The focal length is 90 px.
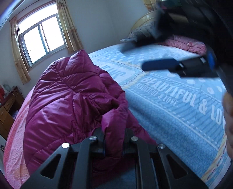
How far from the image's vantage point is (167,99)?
19.1 centimetres

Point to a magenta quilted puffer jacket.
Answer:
[70, 101]

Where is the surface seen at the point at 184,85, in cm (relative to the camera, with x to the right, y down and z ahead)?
(21.7, -4.0, 20.9)

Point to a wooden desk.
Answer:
(8, 107)

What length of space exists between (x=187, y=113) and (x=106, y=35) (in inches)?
90.05

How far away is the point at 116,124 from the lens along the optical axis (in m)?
0.086

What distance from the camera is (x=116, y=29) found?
5.375 ft

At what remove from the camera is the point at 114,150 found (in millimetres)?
76

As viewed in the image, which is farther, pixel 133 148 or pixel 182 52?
pixel 182 52

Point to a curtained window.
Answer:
(42, 38)

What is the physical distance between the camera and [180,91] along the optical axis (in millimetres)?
196

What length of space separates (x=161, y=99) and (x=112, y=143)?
0.172m

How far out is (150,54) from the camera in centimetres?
46.8

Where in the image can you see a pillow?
[140,33]

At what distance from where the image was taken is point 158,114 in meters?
0.166

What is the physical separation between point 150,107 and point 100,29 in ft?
7.310

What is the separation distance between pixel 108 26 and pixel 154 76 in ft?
7.274

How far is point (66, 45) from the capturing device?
1.454 meters

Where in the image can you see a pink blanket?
[188,43]

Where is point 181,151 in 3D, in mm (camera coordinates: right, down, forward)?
(111, 87, 94)

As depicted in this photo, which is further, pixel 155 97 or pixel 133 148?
pixel 155 97

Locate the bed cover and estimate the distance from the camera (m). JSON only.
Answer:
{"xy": [174, 104], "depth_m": 0.173}

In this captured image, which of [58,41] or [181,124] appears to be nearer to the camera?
[181,124]
